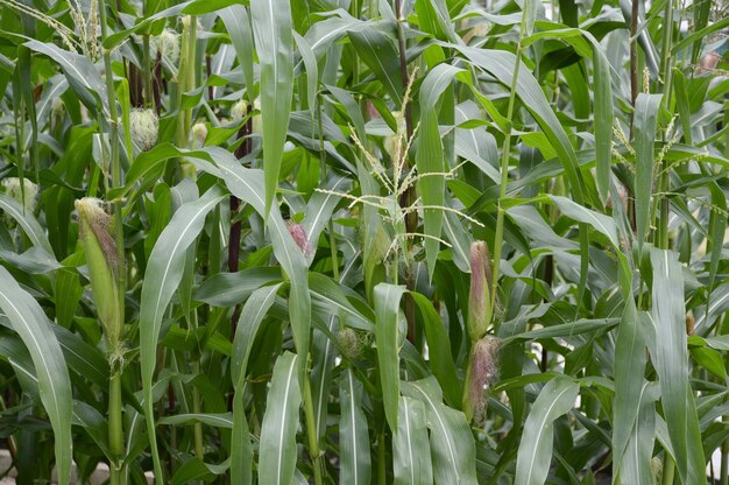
So how far away from us is the green corn leaf near [163, 292] in this picture? Give it in cm. A rough figure will do. Write numbers in words. -> Two hundred fourteen centimetres.
Say the depth of the green husk near [101, 266]. Give it in cm. A rough figure will do. Write numbers in words. -> Two hundred thirty centimetres.
How far from the camera would you say point [601, 357] is? Give it in cm. A rough figure will do. Write numbers in words. -> Two hundred seventy-four centimetres.
how far is the green husk near [101, 266] from the green corn leaf near [163, 292] in real life
Give it in cm. A rough figure will do. Write numbers in words. -> Twenty centimetres.
Given 600 centimetres, is point [309, 128] nearer the camera than that? -> Yes.
How far does point [37, 323] lie from the point of view of this shot? Give it in cm. A rough figure will do. Write numbers in words. -> Two hundred twenty-one centimetres.
Give me the range from the camera to point [676, 405]. Give it in cm. A rough figure will do. Write numbers in words. -> Two hundred twenty-four centimetres.
